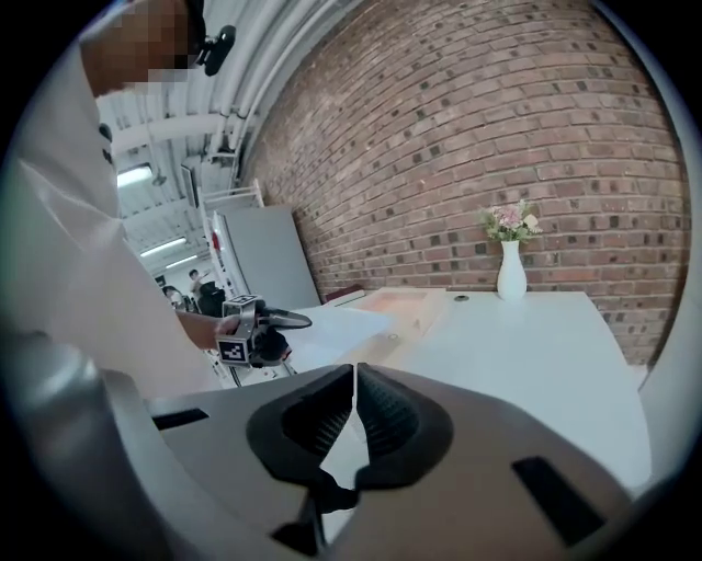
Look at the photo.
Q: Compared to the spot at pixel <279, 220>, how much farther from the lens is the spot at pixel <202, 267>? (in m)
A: About 2.57m
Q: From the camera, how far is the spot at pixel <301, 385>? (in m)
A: About 0.07m
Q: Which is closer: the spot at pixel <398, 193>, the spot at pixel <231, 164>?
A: The spot at pixel <398, 193>
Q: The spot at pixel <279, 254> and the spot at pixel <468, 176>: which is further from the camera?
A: The spot at pixel <279, 254>
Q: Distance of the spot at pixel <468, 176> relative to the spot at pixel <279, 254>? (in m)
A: About 1.34m
